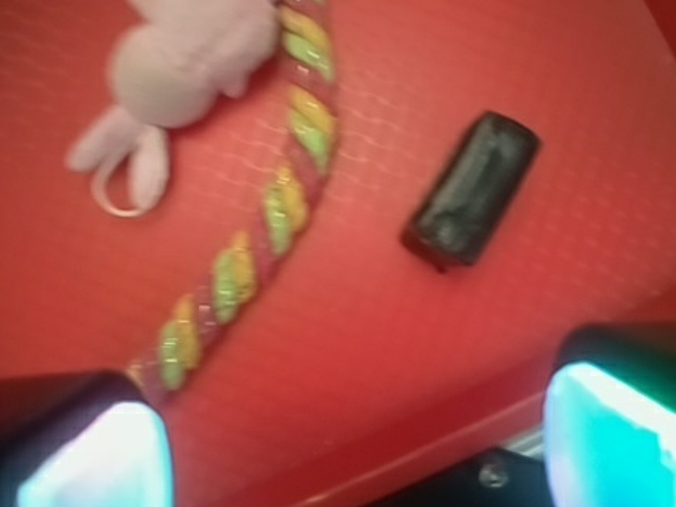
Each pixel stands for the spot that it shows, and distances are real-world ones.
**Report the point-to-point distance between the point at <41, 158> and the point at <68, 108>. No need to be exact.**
approx. 2 centimeters

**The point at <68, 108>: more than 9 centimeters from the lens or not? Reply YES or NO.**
YES

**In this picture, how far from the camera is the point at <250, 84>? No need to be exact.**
approx. 20 centimeters

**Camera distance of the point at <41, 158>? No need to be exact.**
approx. 21 centimeters

